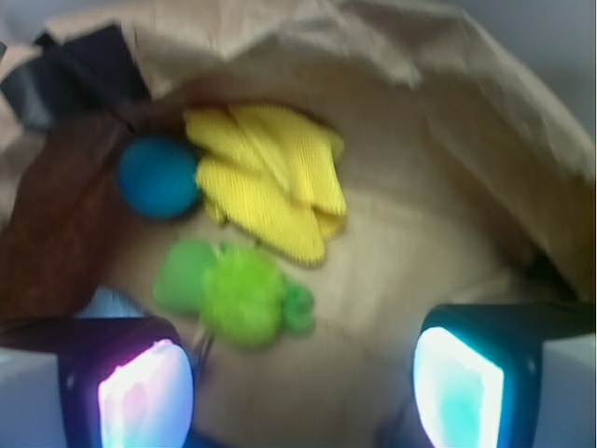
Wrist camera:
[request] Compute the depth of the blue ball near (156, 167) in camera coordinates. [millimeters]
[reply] 144
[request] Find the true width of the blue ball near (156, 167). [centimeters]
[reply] 3.6
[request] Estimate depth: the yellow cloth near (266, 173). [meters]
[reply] 0.139
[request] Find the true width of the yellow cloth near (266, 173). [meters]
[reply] 0.066
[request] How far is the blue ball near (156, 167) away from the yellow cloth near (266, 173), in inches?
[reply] 2.1
